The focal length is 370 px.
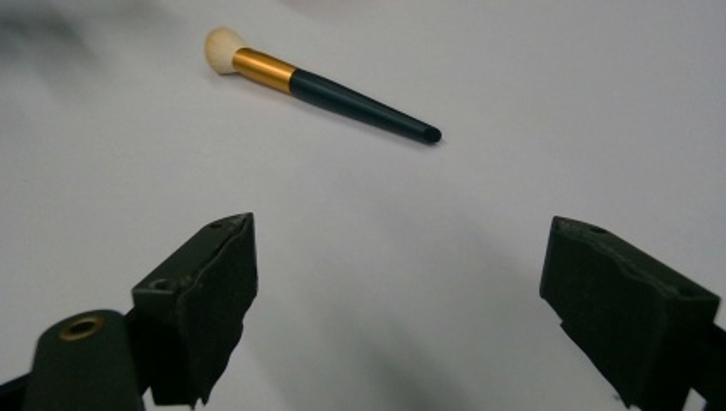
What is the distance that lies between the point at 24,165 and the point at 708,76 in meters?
0.420

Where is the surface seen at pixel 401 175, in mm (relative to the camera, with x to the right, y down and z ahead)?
(21, -16, 199)

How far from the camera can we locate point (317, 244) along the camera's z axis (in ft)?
0.586

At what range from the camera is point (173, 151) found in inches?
8.79

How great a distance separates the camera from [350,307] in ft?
0.522

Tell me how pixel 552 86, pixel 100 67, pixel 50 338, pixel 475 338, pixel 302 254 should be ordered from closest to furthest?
pixel 50 338 < pixel 475 338 < pixel 302 254 < pixel 552 86 < pixel 100 67

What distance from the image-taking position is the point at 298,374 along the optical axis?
0.475ft

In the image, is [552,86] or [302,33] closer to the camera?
[552,86]

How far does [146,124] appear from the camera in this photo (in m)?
0.240

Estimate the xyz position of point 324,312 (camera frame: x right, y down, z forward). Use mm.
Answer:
(-16, 46, 159)

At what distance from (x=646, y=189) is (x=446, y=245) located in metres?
0.105

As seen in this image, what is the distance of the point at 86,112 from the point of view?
251 millimetres

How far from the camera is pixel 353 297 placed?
0.530 ft

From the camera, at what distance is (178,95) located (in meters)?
0.255

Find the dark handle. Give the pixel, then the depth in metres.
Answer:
(363, 105), 0.218 metres

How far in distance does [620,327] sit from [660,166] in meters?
0.161

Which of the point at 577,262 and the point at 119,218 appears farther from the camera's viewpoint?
the point at 119,218

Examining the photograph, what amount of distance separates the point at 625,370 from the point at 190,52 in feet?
1.048
